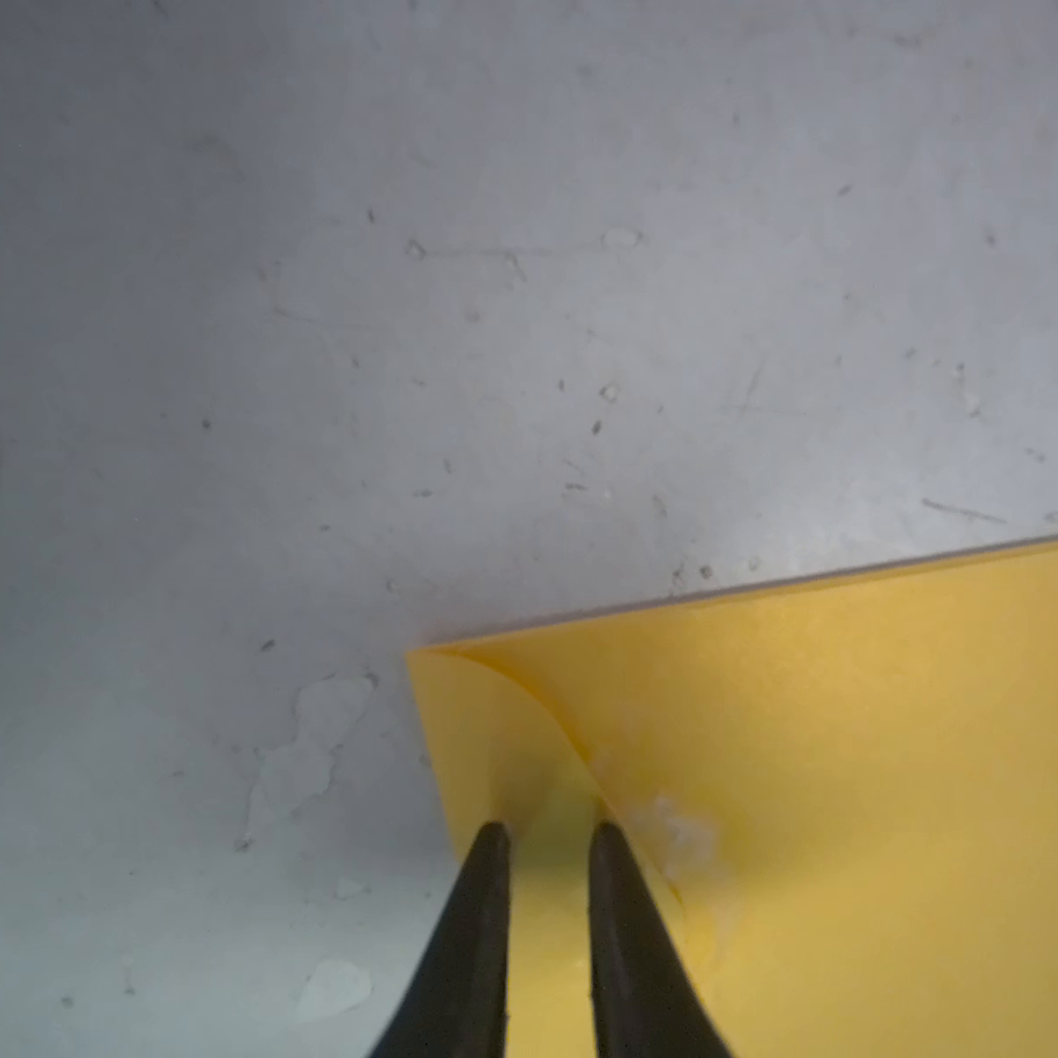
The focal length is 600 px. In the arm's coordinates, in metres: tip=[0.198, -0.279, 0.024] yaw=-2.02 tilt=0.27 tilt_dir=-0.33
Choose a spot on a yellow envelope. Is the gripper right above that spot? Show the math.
Yellow envelope: at (854, 751)
Spot straight below the gripper: (557, 839)
Offset right in the picture: about 0.047 m
Offset up in the picture: about 0.016 m
Picture right, in the arm's axes = (cos(yaw), sin(yaw)) = (cos(-2.02), sin(-2.02)) = (-0.434, -0.901)
Picture up, in the arm's axes = (-sin(yaw), cos(yaw)) = (0.901, -0.434)
Move = offset right * picture right + offset up * picture up = 0.047 * (-0.434, -0.901) + 0.016 * (0.901, -0.434) = (-0.006, -0.049) m
Goal = tip + move = (0.198, -0.279) + (-0.006, -0.049) = (0.192, -0.328) m
Length of the move = sqrt((-0.006)^2 + (-0.049)^2) = 0.049 m
Lined up (within 0.02 m)? 0.049 >= 0.02, so no
